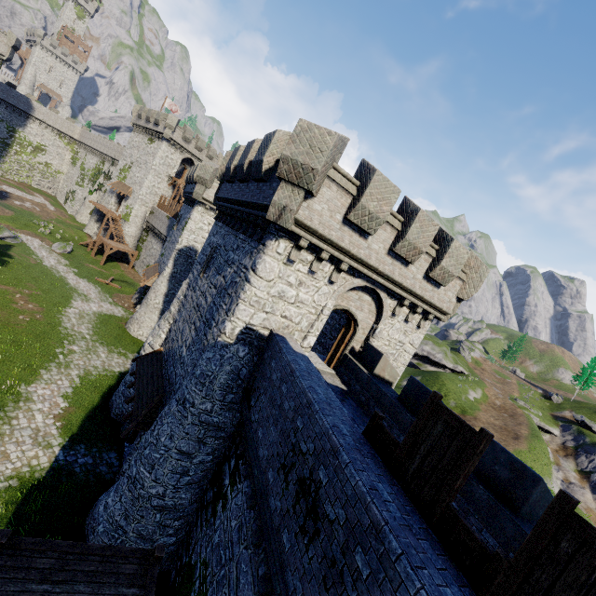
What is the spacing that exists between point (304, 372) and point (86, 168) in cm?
7433

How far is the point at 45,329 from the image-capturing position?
2230cm

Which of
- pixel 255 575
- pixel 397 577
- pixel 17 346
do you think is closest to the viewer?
pixel 397 577

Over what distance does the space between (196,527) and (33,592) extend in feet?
16.1

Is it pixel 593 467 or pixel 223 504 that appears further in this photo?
pixel 593 467

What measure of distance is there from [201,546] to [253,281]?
29.5 feet

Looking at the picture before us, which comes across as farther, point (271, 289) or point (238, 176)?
point (238, 176)

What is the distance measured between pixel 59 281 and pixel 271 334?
31017mm

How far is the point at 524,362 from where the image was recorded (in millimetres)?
77125

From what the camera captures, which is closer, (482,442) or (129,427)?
(482,442)

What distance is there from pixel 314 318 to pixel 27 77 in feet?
374

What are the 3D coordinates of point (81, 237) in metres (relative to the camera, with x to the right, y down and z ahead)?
(-34.83, -9.81, 47.94)

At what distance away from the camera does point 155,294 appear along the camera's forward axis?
27.7 metres

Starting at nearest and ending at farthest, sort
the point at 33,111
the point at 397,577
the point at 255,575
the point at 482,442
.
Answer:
the point at 397,577
the point at 482,442
the point at 255,575
the point at 33,111

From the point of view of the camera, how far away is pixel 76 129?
6319 centimetres

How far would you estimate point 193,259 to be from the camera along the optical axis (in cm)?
2839

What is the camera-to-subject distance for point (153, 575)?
8.32 m

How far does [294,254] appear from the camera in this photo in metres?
10.5

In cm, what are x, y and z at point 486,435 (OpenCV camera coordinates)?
(273, 199, 432)

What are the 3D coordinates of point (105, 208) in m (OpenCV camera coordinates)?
(-31.36, -14.65, 48.59)

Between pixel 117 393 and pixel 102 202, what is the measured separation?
4464cm

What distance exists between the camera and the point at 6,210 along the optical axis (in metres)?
40.9

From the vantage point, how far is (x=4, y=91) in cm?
5325
